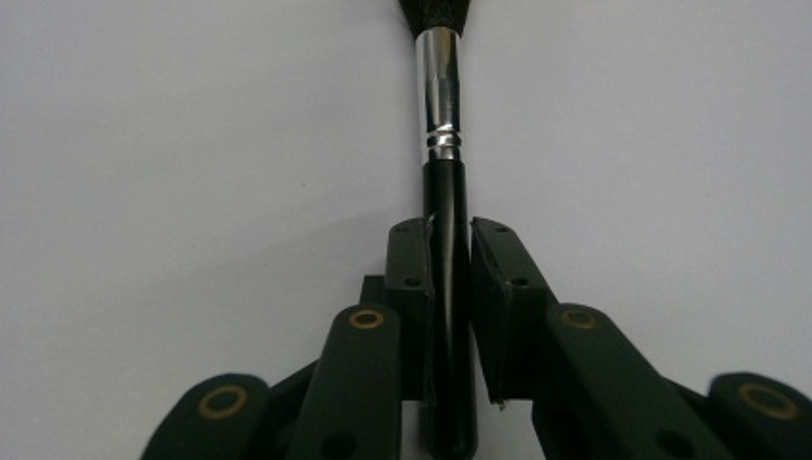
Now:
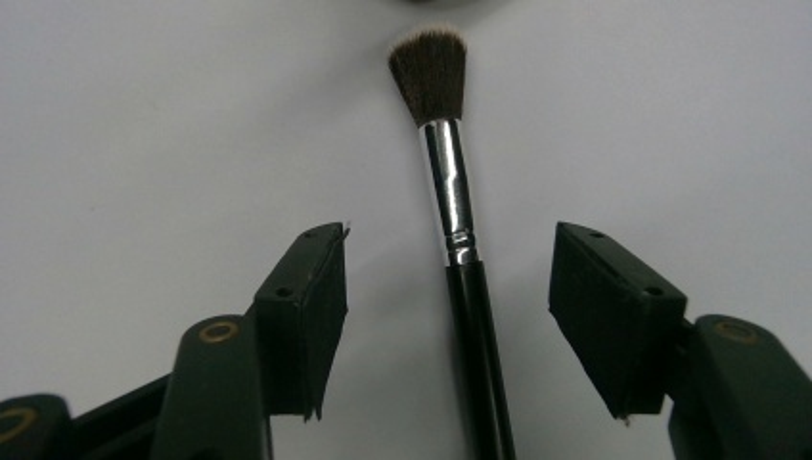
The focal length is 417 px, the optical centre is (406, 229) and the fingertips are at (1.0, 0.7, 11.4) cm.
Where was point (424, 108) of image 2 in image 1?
[421, 8]
